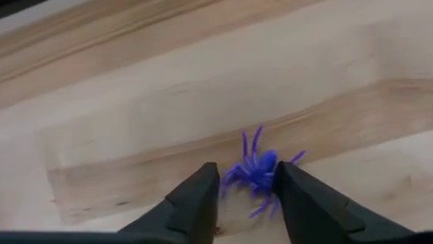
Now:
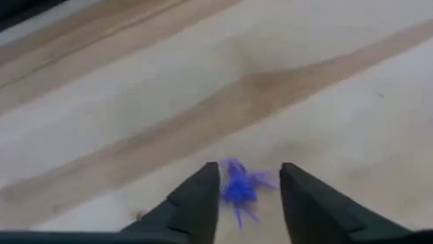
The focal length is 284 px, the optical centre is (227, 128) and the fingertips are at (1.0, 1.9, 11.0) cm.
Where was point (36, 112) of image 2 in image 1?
[114, 85]
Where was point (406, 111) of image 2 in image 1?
out of view
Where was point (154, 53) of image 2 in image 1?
[264, 32]
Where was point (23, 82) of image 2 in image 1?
[105, 47]
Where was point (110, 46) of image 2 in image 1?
[211, 16]
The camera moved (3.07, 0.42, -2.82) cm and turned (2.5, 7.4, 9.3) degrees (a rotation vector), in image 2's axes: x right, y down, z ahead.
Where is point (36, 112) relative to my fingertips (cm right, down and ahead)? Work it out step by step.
Match in image 1: (114, 85)
Lens distortion: small
Without the rotation = (114, 85) rotated by (-2.5, -7.4, -9.3) degrees = (65, 118)
Disparity in x = 65 - 36 = 29 px
Pixels from centre = 65 - 227 = -162 px
Depth = (focal length × move right - pixels from centre × move ahead) / disparity = (284 × 3.07 - (-162) × (-2.82)) / 29 = (871.88 - 456.84) / 29 = 415.04 / 29 = 14.3 cm
Right of the camera = (x - centre x) × depth / focal length = (36 - 227) × 14.3 / 284 = -9.6 cm
Down from the camera = (y - centre y) × depth / focal length = (112 - 128) × 14.3 / 284 = -0.8 cm
Offset = (right, down, depth) - fingertips = (-9.6, -0.8, 14.3) - (1.0, 1.9, 11.0) = (-10.6, -2.7, 3.3) cm
Would the fingertips close on that exact spot? no
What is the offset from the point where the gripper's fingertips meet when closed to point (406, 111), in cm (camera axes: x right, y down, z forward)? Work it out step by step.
Match in image 1: out of view, so can't triangulate
Estimated depth ≈ 14.2 cm
Right of the camera ≈ 9.1 cm
Down from the camera ≈ -0.8 cm
Offset = (right, down, depth) - fingertips = (9.1, -0.8, 14.2) - (1.0, 1.9, 11.0) = (8.1, -2.7, 3.2) cm
Would the fingertips close on that exact spot? no
